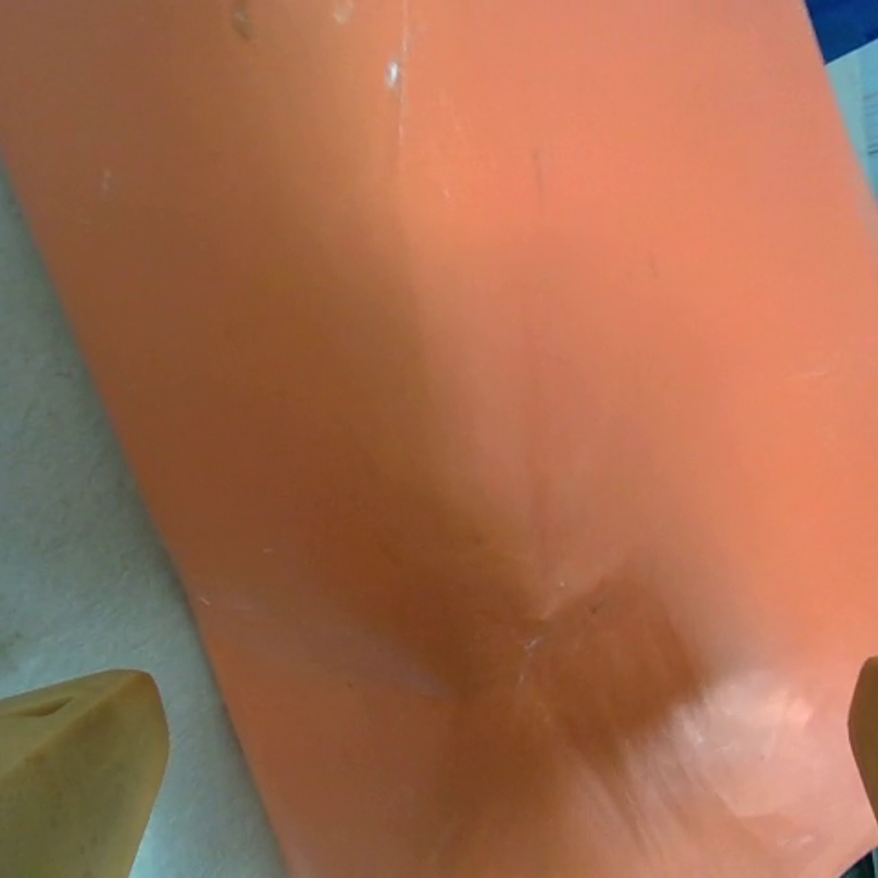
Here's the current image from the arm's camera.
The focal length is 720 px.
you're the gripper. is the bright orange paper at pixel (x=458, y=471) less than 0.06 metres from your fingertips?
Yes
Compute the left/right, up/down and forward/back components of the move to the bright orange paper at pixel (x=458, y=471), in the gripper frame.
Left: 0.005 metres; up: 0.028 metres; forward: 0.010 metres
